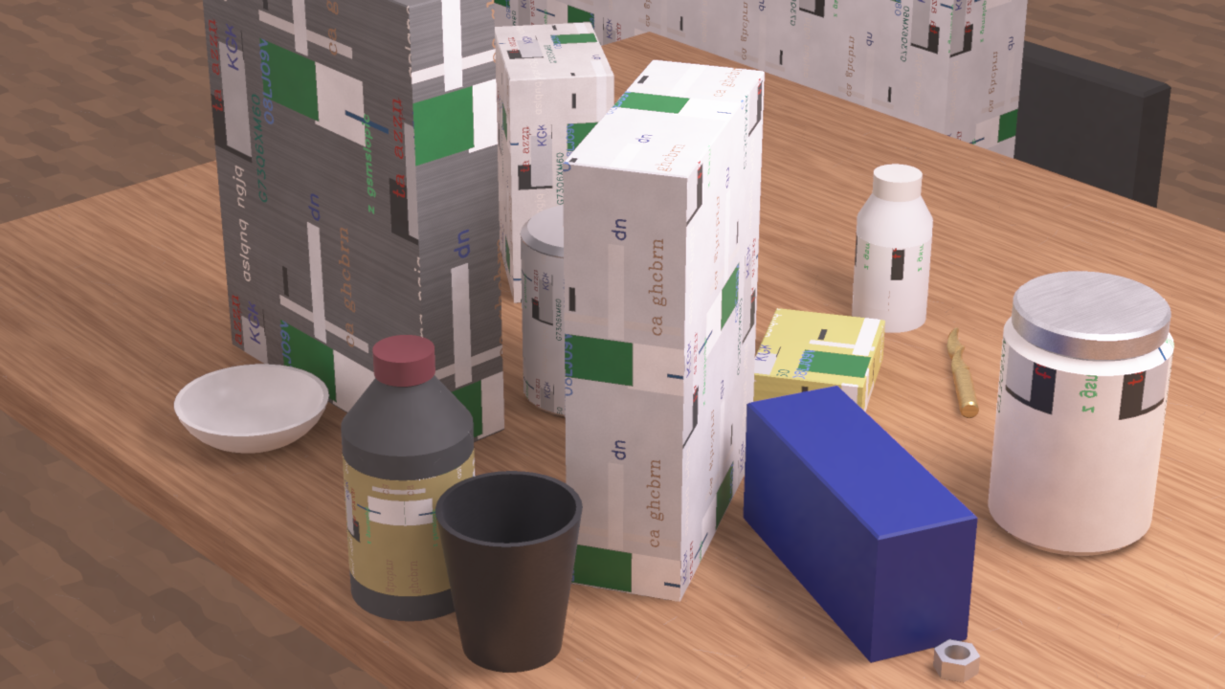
The spot at pixel (258,646) is it farther from camera than the jar at pixel (1080,412)? Return JSON.
Answer:
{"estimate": true}
The bottle at pixel (402,481) is how far from the camera (metres)? Return JSON.
Answer:
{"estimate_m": 1.07}
How far is the bowl at pixel (252,407) from me, looking through this camera (metres)? Return JSON.
Answer:
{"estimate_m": 1.30}
How far back from the lens is the nut at pixel (956,660) (metres)? Return JSON.
Answer:
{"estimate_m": 1.06}
